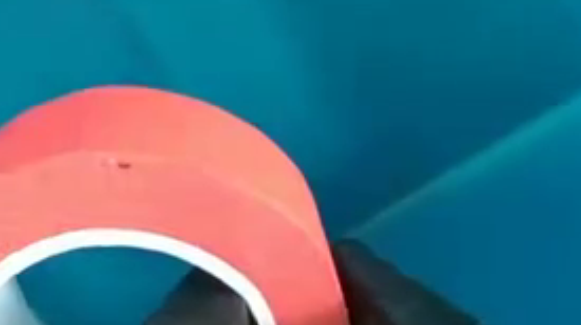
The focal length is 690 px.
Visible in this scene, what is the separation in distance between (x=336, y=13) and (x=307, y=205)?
7.1 centimetres

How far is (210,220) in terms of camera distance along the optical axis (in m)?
0.079

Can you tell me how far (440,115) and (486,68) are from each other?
0.047ft

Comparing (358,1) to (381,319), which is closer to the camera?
(381,319)

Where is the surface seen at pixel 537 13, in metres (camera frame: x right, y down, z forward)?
(0.054, -0.033, 0.153)

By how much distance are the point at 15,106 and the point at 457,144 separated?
0.100 metres

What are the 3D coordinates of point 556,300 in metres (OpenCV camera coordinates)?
(0.042, 0.022, 0.112)

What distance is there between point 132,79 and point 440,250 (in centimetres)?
7.5

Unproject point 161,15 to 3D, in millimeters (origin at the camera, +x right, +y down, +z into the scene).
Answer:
(-28, -32, 146)

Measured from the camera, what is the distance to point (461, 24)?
152 millimetres

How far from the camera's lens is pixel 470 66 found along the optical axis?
15.4 centimetres

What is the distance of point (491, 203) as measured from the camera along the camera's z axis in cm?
14.9

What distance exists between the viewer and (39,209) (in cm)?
7.6

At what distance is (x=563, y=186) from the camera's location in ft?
0.460

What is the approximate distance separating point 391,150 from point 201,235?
0.085 meters

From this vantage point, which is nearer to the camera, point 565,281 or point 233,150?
point 233,150

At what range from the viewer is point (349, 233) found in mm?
161

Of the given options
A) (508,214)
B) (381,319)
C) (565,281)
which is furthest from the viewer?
(508,214)

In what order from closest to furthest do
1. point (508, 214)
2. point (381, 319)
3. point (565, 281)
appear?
point (381, 319)
point (565, 281)
point (508, 214)

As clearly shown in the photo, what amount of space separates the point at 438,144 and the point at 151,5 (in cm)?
7.1

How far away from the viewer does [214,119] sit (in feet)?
0.299

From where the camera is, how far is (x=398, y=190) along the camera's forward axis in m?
0.160
